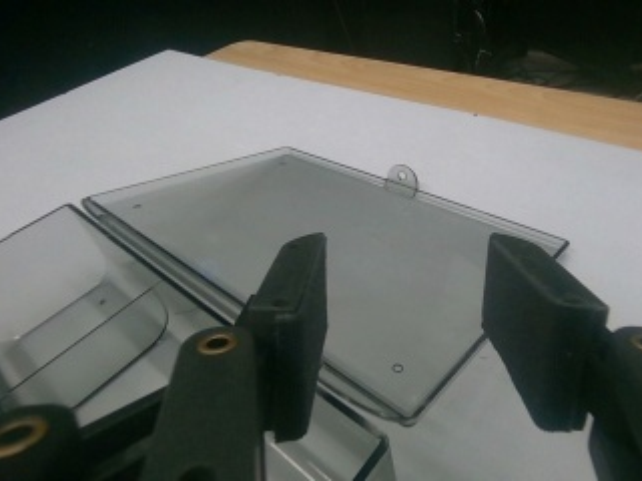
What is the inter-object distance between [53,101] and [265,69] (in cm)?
21.2

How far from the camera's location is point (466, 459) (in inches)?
5.13

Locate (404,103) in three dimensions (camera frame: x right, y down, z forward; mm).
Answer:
(62, -102, 319)

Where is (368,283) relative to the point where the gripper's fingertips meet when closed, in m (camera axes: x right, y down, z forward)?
(0.002, 0.013, 0.081)

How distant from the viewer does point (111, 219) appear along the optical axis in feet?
0.61

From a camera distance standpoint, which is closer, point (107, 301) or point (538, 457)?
point (538, 457)

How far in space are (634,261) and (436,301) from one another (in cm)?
8.6

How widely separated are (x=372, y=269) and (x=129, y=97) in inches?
13.55

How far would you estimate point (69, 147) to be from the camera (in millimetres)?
365

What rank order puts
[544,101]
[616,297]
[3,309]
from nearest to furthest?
1. [616,297]
2. [3,309]
3. [544,101]

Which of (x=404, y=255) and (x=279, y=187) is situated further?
(x=279, y=187)

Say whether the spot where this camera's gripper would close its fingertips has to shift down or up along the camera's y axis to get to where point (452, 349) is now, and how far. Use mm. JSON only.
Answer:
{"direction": "down", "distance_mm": 34}

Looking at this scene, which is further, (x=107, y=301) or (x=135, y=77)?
(x=135, y=77)

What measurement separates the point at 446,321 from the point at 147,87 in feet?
1.30

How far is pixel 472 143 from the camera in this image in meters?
0.26

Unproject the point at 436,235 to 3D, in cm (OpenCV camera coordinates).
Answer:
(5.6, -0.2, 20.8)

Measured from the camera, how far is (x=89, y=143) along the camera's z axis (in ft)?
1.19

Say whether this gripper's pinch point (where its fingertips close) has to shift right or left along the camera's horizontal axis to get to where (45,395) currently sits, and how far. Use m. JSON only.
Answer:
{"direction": "left", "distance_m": 0.116}

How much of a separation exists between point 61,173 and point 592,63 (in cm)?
173.4

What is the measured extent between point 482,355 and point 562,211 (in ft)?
0.31

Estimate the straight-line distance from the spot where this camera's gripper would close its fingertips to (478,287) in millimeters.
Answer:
84

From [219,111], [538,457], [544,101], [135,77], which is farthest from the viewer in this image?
[135,77]

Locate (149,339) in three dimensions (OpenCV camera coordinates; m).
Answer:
(-0.070, 0.041, 0.186)

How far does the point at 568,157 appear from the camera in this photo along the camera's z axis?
0.23 metres

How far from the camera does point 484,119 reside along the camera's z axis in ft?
0.92

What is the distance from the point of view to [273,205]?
249 millimetres

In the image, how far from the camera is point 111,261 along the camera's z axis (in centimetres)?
22.4
